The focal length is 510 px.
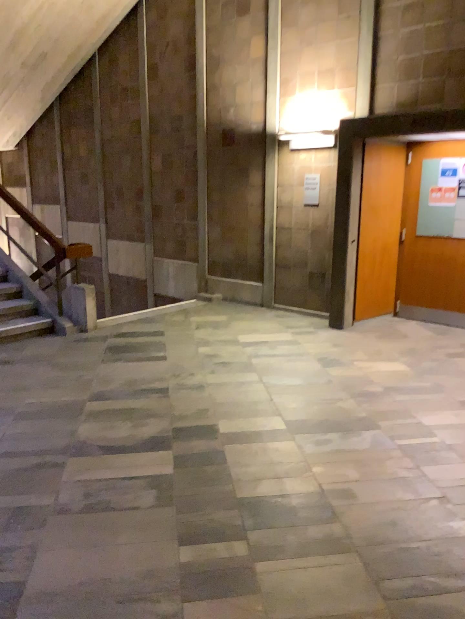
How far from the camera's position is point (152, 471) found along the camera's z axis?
2.84m

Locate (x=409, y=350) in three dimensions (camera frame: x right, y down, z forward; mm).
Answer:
(1710, 462, 4949)

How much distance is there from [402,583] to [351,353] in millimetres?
2923

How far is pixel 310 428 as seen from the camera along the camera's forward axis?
3.36 metres

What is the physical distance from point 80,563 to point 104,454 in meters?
0.92

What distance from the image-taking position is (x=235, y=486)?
2695mm

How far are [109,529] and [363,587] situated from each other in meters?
1.13

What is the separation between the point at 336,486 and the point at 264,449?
533mm

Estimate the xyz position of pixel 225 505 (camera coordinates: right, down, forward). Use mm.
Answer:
(-31, 997, 2527)

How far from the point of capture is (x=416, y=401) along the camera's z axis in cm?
379

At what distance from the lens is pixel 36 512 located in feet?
8.08

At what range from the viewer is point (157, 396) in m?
3.89

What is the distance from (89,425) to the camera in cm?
339

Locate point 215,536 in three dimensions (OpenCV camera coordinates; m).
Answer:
(-0.07, 1.05, 2.30)

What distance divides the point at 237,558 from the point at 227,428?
1.25m

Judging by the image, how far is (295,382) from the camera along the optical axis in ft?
13.6

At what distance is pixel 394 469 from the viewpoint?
9.36 feet
